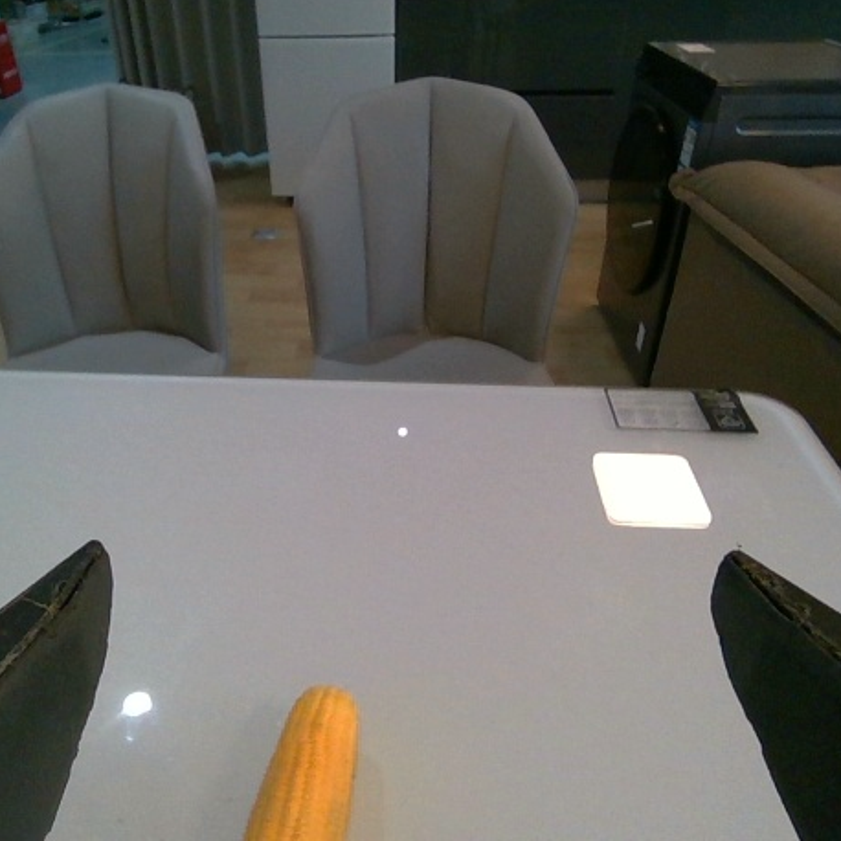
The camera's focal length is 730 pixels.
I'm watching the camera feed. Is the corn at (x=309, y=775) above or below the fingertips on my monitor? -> below
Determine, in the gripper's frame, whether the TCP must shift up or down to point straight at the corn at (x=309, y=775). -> down
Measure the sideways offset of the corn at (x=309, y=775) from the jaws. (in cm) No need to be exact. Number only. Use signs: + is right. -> -3
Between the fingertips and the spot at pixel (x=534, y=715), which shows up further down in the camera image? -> the spot at pixel (x=534, y=715)
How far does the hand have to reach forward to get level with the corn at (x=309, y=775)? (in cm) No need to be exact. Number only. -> 15
